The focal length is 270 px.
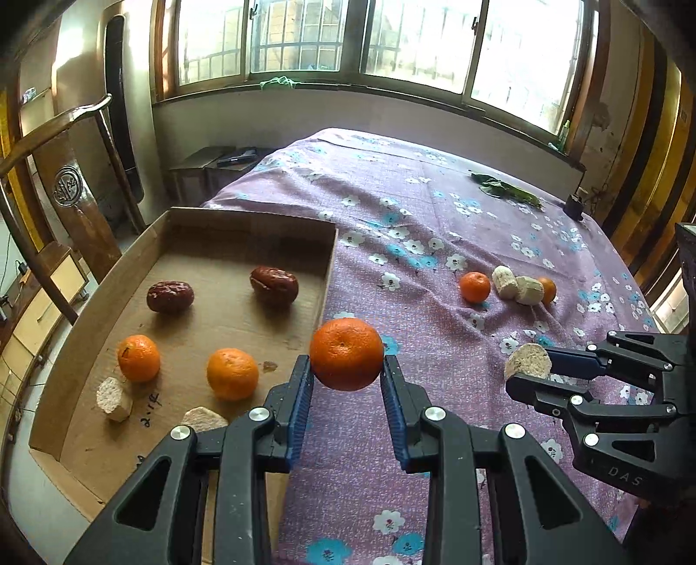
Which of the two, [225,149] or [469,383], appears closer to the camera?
[469,383]

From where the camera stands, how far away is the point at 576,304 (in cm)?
28.7

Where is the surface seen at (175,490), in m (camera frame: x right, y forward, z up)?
(-0.042, 0.042, -0.049)

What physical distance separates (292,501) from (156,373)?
0.437 feet

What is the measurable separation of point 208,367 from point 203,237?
180mm

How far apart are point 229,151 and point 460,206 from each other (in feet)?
4.608

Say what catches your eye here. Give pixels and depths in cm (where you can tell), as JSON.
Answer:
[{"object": "tangerine", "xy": [346, 347], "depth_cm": 11.0}, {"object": "wooden chair", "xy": [65, 173]}]

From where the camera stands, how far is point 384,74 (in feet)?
3.541

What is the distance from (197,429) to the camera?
124mm

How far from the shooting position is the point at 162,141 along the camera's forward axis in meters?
1.322

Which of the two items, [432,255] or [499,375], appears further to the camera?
[432,255]

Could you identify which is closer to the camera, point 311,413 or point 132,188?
point 311,413

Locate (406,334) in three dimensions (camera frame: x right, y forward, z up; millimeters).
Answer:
(53, 233, -37)

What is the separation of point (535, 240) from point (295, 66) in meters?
1.598

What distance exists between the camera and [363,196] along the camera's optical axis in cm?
37.4

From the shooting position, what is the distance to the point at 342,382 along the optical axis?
109 millimetres

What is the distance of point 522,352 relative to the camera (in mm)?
137

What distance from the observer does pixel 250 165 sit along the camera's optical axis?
1146mm
